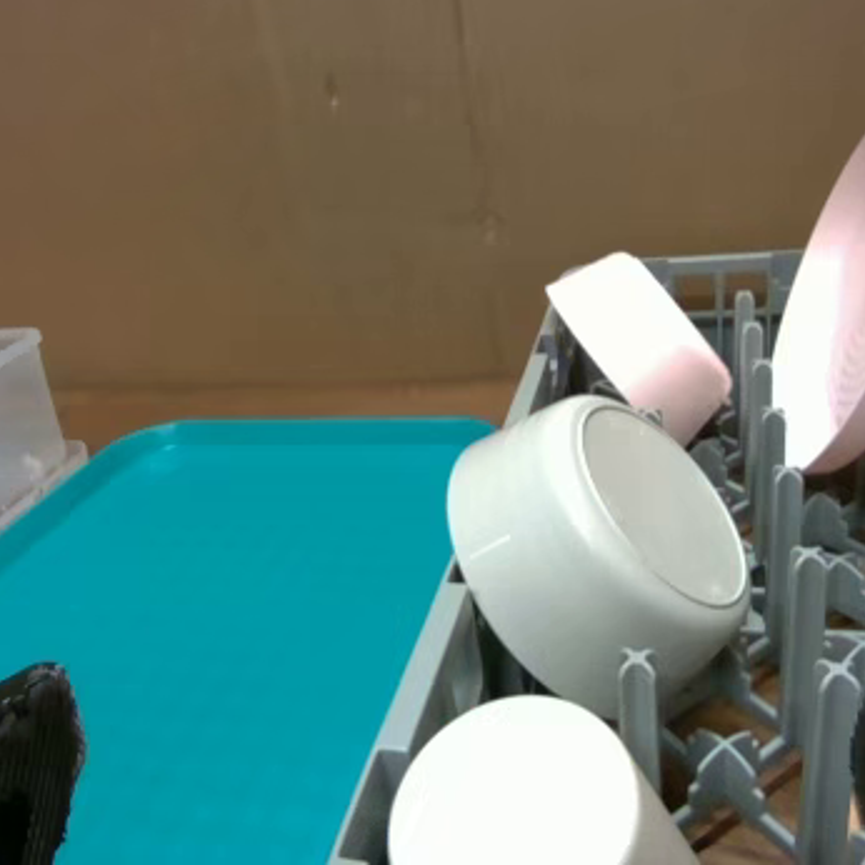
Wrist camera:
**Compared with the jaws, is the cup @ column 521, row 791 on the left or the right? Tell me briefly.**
Right, judging by the image.

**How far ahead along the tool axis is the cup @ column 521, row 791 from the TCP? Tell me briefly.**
Approximately 5.3 centimetres.

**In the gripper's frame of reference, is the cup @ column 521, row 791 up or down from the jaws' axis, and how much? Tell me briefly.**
Approximately 7.6 centimetres down.

